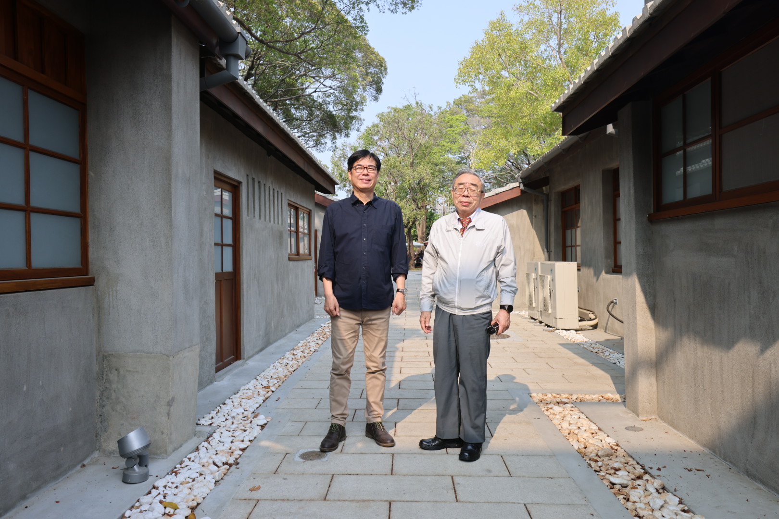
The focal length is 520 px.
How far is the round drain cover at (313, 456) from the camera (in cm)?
337.1
